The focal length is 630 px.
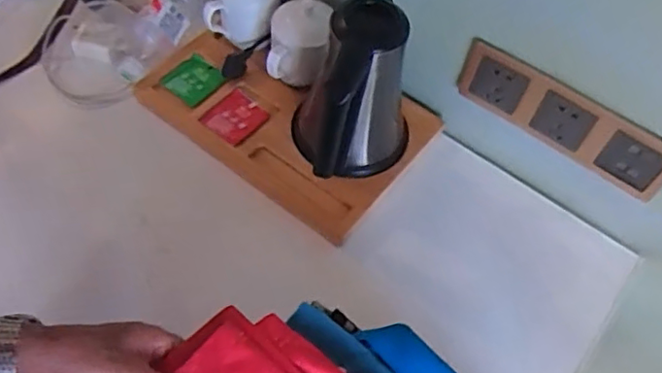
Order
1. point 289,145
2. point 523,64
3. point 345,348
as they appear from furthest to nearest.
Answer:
point 289,145 → point 523,64 → point 345,348

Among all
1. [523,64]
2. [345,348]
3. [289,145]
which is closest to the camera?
[345,348]

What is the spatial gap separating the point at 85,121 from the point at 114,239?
17.4 cm

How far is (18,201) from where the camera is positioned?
79.9cm

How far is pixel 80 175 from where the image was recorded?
0.817 meters

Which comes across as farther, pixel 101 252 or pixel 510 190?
pixel 510 190

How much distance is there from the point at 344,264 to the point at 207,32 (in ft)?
1.273

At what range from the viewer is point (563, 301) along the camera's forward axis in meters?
0.761

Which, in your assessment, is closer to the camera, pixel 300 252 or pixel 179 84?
pixel 300 252

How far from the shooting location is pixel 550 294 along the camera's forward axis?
76.7 cm

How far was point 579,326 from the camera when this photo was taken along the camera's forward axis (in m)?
0.738

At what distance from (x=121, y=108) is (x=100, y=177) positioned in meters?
0.103

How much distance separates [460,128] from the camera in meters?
0.873

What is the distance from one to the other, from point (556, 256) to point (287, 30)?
44.3 cm

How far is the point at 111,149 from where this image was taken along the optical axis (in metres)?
0.829

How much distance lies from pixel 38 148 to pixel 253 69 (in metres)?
0.308

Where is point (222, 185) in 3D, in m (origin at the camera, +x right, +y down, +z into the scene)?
(-0.141, -0.002, 0.813)

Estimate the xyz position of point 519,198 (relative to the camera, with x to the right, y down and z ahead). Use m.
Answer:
(0.253, 0.017, 0.855)

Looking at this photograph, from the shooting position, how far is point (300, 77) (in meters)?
0.851

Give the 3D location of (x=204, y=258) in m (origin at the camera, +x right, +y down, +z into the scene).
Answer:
(-0.159, 0.091, 0.777)

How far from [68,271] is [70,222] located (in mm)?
68

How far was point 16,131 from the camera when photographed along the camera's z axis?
823 millimetres

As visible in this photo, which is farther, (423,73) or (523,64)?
(423,73)
